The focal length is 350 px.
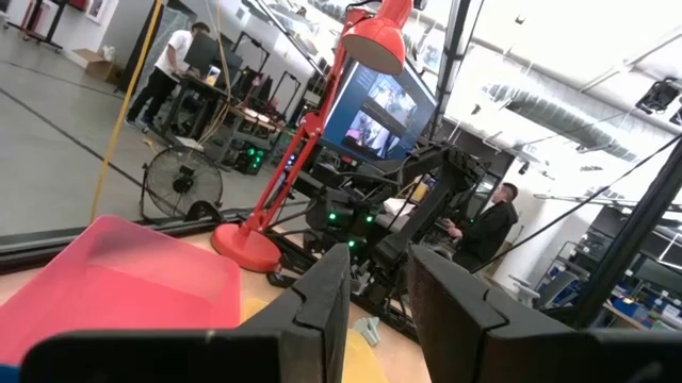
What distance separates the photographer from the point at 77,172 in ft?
8.470

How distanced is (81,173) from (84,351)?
10.637ft

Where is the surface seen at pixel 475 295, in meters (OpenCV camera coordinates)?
(0.027, 0.021, 0.071)

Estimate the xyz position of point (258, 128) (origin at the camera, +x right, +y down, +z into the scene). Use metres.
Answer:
(-1.165, -0.917, 4.710)

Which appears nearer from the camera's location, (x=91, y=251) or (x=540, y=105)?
(x=91, y=251)

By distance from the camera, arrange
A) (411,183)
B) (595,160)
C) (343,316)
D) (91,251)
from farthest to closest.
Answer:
(595,160) → (411,183) → (91,251) → (343,316)

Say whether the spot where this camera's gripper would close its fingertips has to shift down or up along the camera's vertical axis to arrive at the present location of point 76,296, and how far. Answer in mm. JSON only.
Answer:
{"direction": "down", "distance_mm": 93}

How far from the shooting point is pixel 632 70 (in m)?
3.451

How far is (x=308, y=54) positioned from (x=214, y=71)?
57.33 inches

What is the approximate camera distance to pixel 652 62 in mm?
3253

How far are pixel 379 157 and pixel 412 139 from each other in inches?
9.52

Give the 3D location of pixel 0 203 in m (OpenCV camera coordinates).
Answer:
(-1.846, 0.046, 1.840)

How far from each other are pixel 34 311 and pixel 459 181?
0.697m

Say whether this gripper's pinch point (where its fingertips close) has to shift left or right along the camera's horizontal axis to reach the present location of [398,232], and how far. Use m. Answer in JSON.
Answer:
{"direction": "right", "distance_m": 0.107}

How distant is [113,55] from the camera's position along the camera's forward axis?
5.004 meters

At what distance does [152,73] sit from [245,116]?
1224mm

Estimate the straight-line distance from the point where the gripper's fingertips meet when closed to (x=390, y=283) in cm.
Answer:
68.0

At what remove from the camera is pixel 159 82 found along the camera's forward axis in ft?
13.985

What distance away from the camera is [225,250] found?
2.116 feet

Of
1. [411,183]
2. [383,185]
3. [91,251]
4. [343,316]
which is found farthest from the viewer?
[411,183]

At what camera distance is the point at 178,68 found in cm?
410.8

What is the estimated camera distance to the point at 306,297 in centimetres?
7.1

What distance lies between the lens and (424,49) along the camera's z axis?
419.1 centimetres

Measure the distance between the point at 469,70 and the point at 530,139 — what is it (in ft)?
4.384

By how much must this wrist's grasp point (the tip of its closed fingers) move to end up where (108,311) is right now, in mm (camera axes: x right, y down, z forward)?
(-273, 111, 272)

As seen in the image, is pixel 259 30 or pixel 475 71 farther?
pixel 259 30

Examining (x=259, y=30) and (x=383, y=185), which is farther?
(x=259, y=30)
